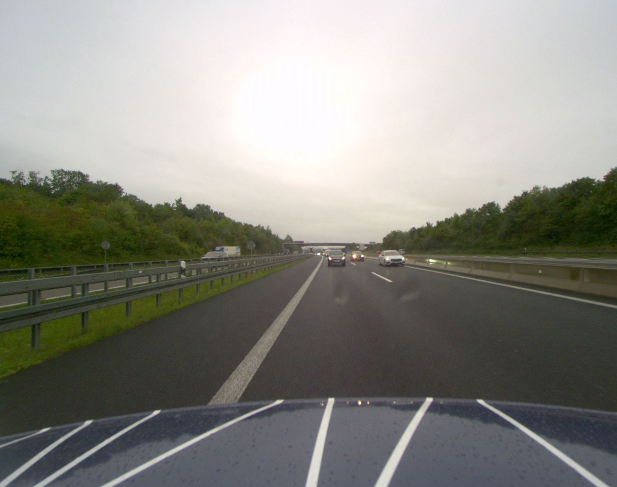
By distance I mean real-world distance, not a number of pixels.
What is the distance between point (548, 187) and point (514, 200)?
24.2 ft

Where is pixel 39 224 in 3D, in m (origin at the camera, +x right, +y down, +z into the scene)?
(-20.68, -1.39, 24.46)

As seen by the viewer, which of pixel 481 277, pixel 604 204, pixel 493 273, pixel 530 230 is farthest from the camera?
pixel 530 230

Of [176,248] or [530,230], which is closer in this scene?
[176,248]

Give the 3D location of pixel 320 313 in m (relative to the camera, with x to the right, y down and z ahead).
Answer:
(0.36, 1.86, 7.58)

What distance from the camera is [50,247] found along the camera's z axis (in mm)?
25378

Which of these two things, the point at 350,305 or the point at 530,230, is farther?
the point at 530,230

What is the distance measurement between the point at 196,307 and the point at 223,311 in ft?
3.92

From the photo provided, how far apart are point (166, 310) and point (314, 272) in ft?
45.7

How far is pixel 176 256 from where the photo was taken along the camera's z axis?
137ft

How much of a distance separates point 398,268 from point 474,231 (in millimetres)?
55839

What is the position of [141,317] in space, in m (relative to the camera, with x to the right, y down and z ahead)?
(-4.53, 2.05, 8.33)

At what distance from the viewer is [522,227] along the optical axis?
55.9 metres

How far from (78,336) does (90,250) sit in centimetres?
2737

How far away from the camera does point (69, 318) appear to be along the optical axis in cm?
572

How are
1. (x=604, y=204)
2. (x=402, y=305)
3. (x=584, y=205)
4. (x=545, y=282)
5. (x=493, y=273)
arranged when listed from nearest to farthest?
1. (x=402, y=305)
2. (x=545, y=282)
3. (x=493, y=273)
4. (x=604, y=204)
5. (x=584, y=205)

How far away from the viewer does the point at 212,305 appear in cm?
940

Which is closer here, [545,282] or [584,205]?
[545,282]

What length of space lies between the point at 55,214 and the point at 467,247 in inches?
3001

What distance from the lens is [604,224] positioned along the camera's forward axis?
37886mm

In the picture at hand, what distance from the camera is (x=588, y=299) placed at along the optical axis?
303 inches

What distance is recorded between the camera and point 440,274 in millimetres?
16830

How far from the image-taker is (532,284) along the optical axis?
10.3 metres
